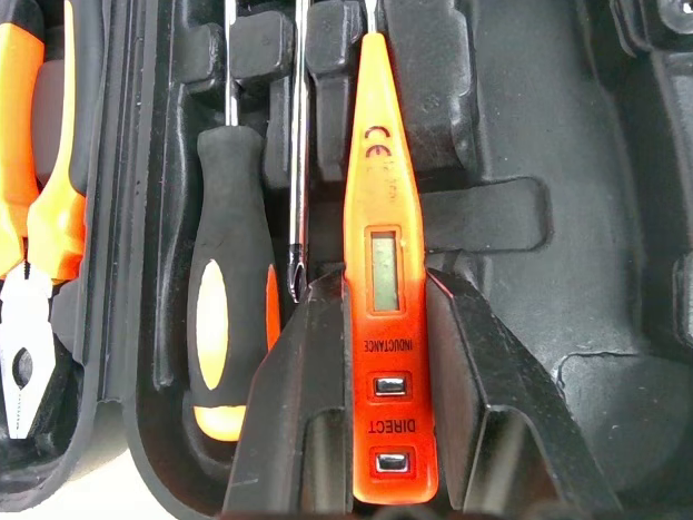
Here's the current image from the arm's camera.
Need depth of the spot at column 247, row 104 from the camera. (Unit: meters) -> About 0.127 m.
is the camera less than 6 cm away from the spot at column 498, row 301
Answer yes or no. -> No.
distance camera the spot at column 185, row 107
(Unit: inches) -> About 4.9 in.
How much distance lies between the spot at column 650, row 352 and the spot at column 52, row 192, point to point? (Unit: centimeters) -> About 16.2 cm.
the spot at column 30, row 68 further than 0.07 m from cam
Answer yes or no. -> Yes.
